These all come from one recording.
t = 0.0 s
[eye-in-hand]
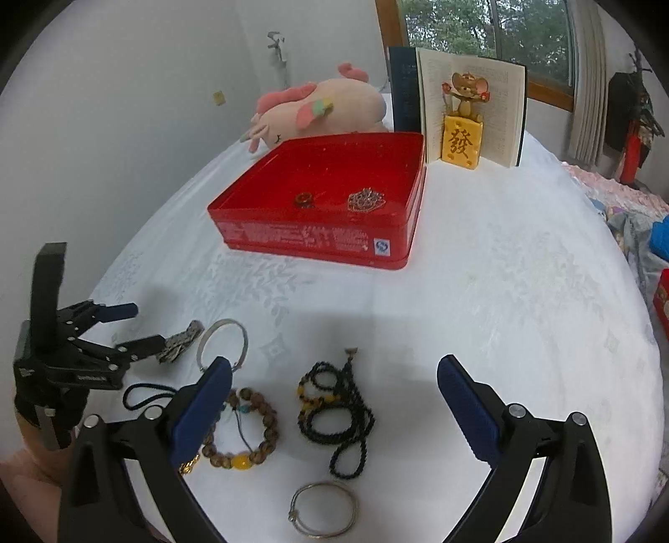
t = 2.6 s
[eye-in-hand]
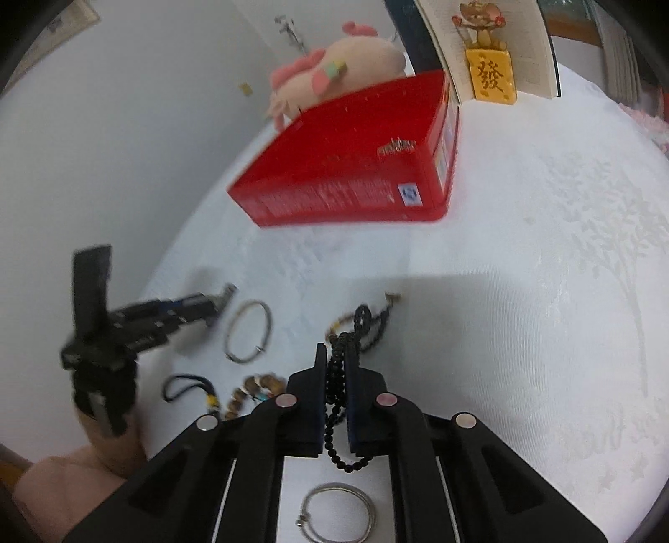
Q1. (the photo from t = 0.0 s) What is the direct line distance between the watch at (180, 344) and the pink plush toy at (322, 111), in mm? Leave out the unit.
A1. 451

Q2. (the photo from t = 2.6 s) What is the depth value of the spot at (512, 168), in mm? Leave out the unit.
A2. 178

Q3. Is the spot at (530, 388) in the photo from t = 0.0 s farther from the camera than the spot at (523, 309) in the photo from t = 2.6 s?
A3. yes

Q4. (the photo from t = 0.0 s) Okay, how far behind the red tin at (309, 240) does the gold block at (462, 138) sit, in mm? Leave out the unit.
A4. 81

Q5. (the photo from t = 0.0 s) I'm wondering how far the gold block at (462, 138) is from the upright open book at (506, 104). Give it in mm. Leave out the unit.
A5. 111

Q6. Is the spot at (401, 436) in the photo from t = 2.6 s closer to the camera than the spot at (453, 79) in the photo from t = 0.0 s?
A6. yes

